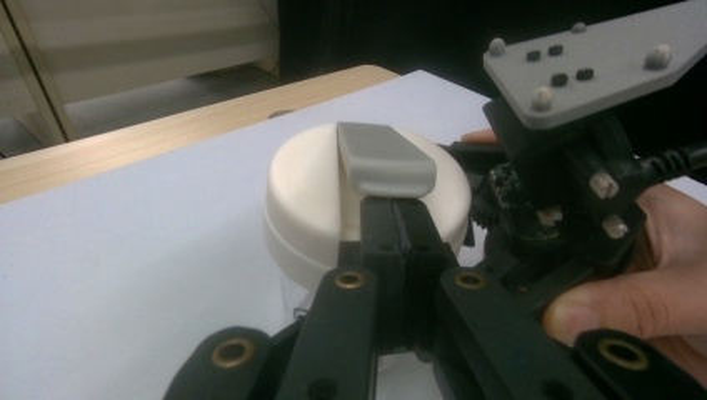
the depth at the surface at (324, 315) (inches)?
2.5in.
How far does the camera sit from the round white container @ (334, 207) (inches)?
3.9in.
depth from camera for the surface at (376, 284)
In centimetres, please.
7.1cm.
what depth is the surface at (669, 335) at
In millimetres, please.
103mm.
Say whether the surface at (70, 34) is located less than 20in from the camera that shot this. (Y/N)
N.
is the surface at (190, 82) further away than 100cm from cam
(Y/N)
Y.
